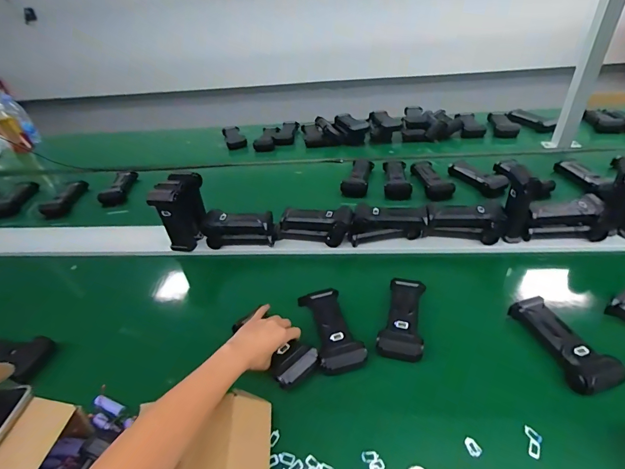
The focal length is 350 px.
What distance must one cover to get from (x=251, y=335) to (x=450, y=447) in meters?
0.299

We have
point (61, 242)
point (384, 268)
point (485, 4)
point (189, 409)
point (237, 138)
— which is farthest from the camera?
point (485, 4)

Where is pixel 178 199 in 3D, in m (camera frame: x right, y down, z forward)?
(-0.287, -0.076, 0.750)

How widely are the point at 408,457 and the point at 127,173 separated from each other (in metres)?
1.143

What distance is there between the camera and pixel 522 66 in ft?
5.096

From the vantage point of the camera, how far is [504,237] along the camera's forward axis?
73.9cm

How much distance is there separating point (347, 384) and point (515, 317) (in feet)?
1.020

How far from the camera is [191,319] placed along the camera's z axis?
42.51 inches

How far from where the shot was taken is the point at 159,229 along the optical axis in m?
0.879

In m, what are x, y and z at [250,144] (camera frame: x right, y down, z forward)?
(-0.230, -0.335, 1.284)

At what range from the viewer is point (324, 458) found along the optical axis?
1.490ft

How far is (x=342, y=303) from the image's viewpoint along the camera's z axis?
2.869ft

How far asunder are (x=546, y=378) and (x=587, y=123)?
97.9 centimetres

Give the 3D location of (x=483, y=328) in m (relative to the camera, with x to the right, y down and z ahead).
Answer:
(0.303, 0.166, 0.620)

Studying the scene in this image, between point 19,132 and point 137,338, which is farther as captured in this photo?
point 19,132

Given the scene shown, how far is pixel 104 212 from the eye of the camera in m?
1.082

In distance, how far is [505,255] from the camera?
745 millimetres

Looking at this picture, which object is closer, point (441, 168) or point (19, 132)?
point (441, 168)

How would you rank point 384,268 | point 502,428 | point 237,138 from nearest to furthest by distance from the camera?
point 502,428 → point 384,268 → point 237,138

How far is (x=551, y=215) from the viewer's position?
27.83 inches

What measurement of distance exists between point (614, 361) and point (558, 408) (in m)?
0.103

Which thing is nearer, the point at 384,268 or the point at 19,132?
the point at 384,268

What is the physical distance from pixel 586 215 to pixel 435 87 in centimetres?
107.9
